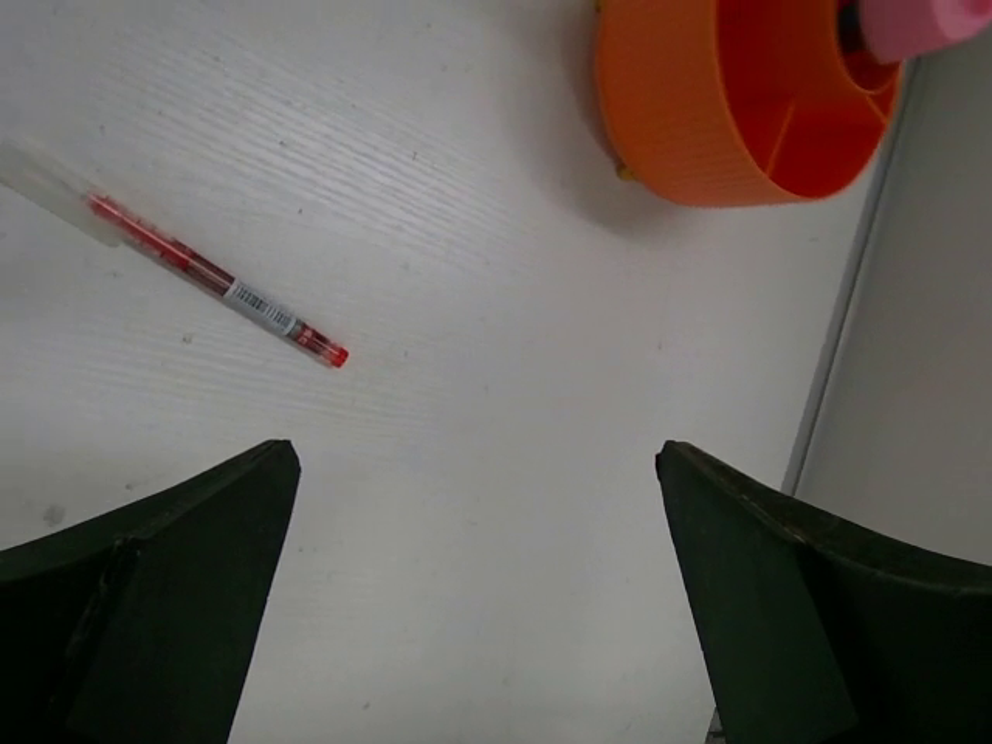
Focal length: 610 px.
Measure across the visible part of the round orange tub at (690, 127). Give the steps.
Actual size ≈ 14.6 cm
Edge pixels: (600, 103), (893, 103)
Apparent size = 893 - 600 = 293 px
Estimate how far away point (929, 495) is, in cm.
46.7
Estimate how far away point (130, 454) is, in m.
0.24
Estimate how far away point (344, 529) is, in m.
0.29
